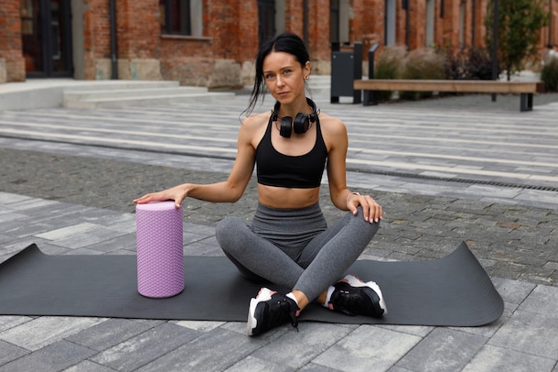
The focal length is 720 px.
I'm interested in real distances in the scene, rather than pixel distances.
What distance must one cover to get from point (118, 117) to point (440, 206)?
31.3ft

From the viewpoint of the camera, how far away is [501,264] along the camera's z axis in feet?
13.6

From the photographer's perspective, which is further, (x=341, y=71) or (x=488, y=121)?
(x=341, y=71)

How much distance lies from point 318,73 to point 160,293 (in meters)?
24.1

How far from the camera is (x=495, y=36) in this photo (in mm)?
18124

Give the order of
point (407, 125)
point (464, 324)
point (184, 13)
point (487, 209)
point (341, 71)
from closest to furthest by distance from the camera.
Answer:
point (464, 324), point (487, 209), point (407, 125), point (341, 71), point (184, 13)

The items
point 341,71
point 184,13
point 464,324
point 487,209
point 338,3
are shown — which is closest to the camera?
point 464,324

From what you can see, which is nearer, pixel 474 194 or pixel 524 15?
pixel 474 194

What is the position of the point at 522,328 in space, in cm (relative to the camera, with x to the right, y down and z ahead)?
(106, 62, 312)

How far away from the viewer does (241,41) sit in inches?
926

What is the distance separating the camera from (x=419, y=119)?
44.0 feet

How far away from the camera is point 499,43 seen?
2415 cm

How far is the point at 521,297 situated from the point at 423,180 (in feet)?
11.6

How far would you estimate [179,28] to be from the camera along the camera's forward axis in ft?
73.8

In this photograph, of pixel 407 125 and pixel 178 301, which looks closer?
pixel 178 301

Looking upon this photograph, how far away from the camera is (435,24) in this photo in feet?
120

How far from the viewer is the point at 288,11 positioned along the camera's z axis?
84.7 ft

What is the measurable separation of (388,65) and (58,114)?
8494 mm

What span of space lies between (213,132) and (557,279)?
799 centimetres

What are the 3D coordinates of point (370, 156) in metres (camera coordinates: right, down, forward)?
(1.10, -0.36, 8.56)

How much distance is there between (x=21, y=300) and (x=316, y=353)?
154 cm

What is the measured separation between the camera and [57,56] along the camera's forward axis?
1969cm

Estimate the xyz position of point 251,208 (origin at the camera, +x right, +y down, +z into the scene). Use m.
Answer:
(-0.22, 0.18, 5.77)
